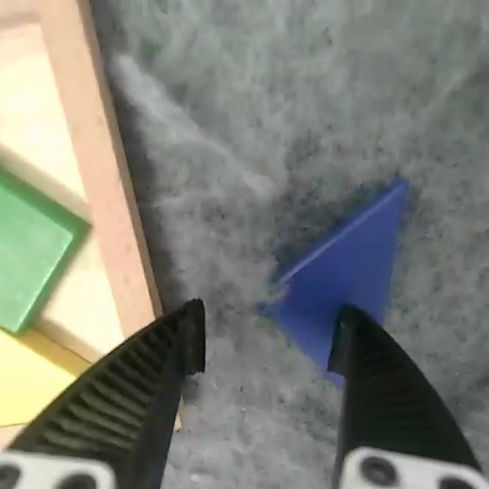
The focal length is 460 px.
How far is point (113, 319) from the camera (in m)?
0.132
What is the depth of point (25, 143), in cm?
12.1
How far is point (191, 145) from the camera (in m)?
0.121
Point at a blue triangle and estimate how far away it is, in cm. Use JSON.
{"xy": [348, 275], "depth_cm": 12.6}
